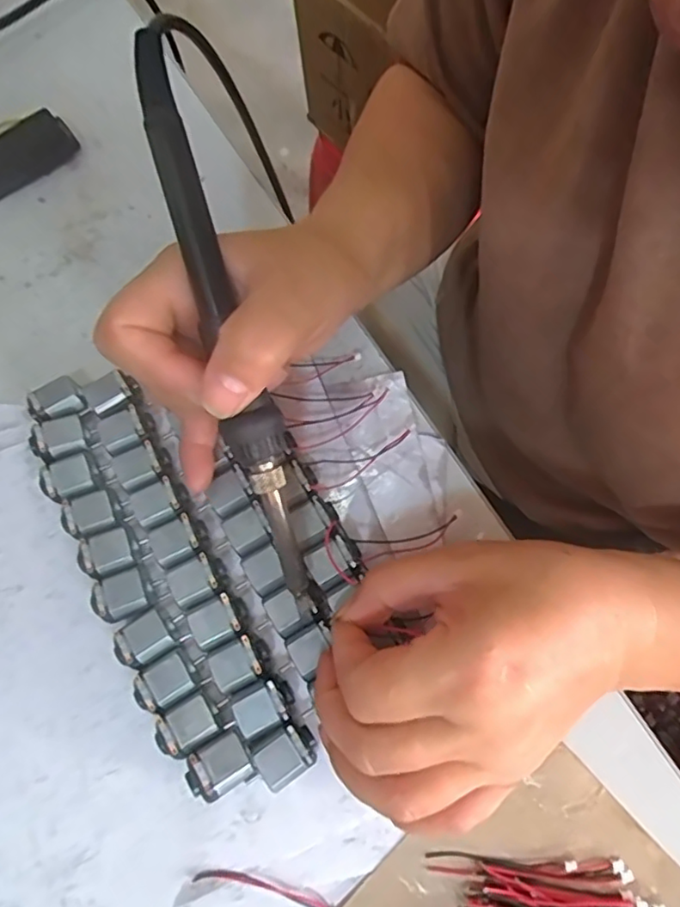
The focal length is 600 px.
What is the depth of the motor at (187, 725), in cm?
24.1
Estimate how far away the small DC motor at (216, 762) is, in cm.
23.5
